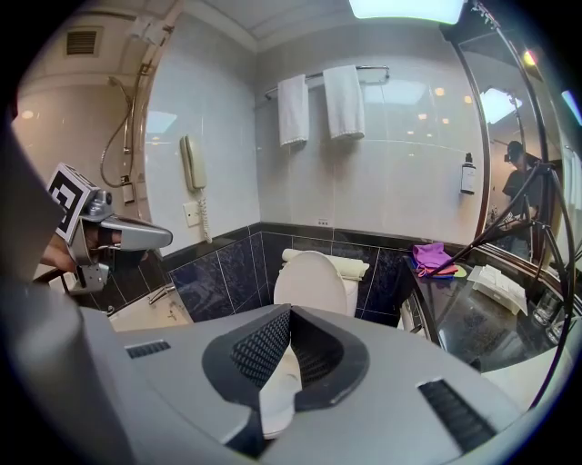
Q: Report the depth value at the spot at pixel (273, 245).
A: Somewhere near 0.878 metres.
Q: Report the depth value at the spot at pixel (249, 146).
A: Somewhere near 0.682 metres.
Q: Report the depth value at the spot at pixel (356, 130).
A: Somewhere near 0.392 metres.
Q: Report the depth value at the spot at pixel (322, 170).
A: Somewhere near 0.597 metres.
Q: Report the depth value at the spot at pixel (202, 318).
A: Somewhere near 0.542 metres.
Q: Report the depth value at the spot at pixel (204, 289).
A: Somewhere near 0.553 metres.
